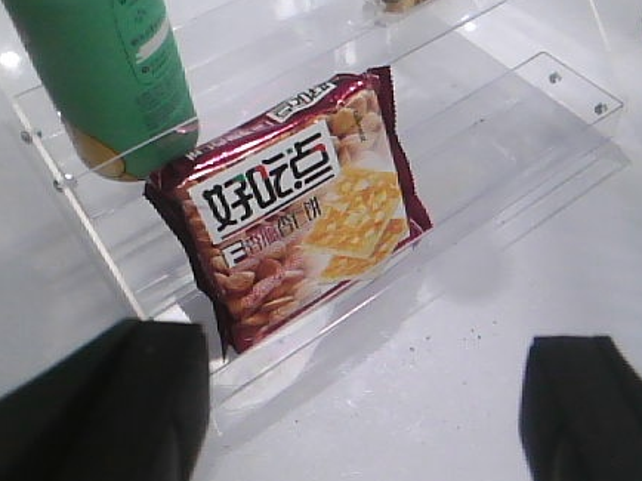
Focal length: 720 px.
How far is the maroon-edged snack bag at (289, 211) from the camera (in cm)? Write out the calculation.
Physical size ≈ 13.4 cm
Opposite edges: (192, 264), (402, 151)
Size in the image = √((402 - 192)² + (264 - 151)²) = 238 px
Depth = focal length × physical size / size in the image = 720 × 13.4 / 238 = 40.5 cm
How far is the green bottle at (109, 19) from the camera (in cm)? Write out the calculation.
Physical size ≈ 6.2 cm
Opposite edges: (26, 45), (163, 3)
Size in the image = √((163 - 26)² + (45 - 3)²) = 143 px
Depth = focal length × physical size / size in the image = 720 × 6.2 / 143 = 31.2 cm
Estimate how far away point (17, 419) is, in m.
0.082
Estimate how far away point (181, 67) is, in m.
0.369
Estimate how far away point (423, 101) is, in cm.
56.3
